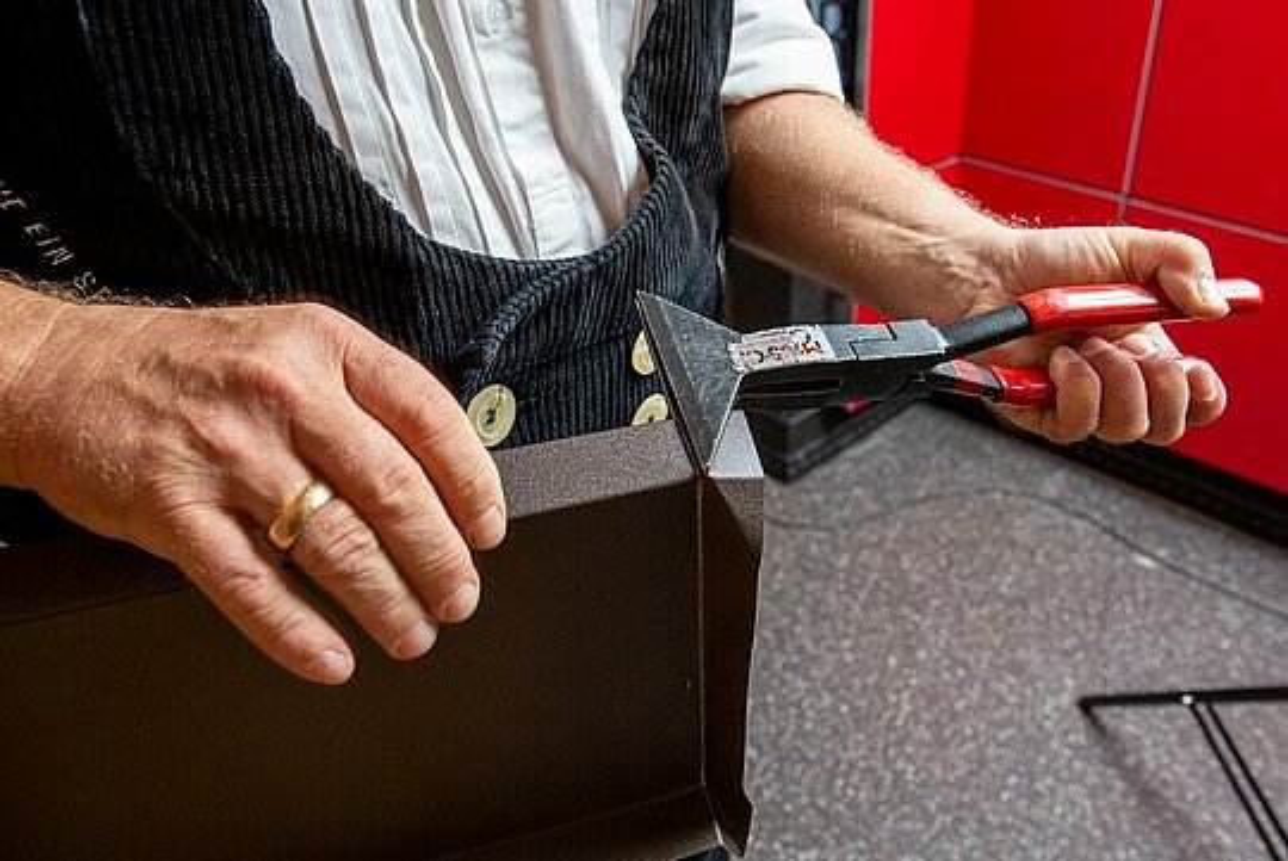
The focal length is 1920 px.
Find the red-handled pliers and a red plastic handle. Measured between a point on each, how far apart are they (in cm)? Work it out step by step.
Red-handled pliers: pixel (938, 351), depth ≈ 74.8 cm
Red plastic handle: pixel (1122, 304), depth ≈ 79.0 cm
Offset across the image ≈ 8.5 cm
Depth offset = 79.0 - 74.8 = 4.2 cm
Distance = √(offset across the image² + depth offset²) = √(8.5² + 4.2²) = 9.5 cm
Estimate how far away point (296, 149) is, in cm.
69.5
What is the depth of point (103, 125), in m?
0.673
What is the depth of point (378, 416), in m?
0.596
